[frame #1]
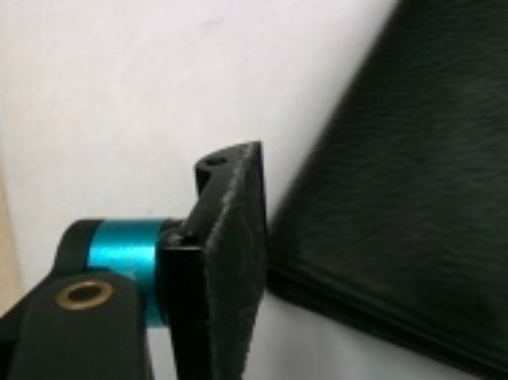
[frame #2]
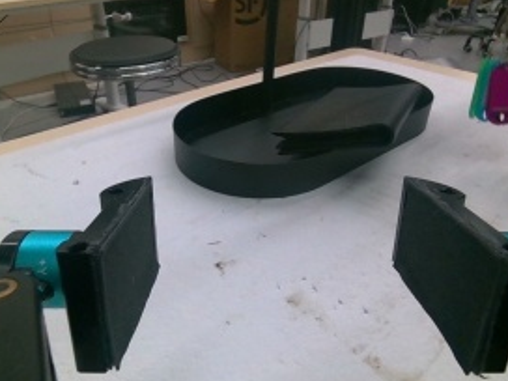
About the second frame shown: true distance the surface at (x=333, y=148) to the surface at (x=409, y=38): 139.3 inches
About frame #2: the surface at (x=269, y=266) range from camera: 9.8 inches
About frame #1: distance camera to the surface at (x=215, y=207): 3.4 inches
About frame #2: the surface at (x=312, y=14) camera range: 90.0 inches
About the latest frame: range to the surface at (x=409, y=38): 134.0 inches
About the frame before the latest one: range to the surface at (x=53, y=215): 5.5 inches
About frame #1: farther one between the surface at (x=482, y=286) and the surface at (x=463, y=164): the surface at (x=463, y=164)
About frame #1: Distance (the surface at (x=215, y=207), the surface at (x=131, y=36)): 4.1 inches
